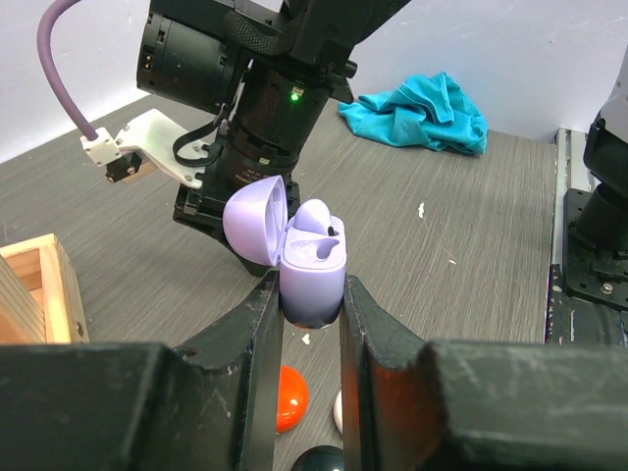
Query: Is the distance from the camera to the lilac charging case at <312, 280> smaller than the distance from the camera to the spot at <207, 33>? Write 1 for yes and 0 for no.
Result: 1
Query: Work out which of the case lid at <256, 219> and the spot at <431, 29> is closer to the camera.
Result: the case lid at <256, 219>
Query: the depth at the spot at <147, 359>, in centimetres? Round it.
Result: 4 centimetres
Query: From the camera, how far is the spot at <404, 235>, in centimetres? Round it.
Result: 44 centimetres
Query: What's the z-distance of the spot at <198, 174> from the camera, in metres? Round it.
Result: 0.29 metres
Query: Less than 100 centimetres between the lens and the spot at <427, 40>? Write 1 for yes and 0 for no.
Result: 1
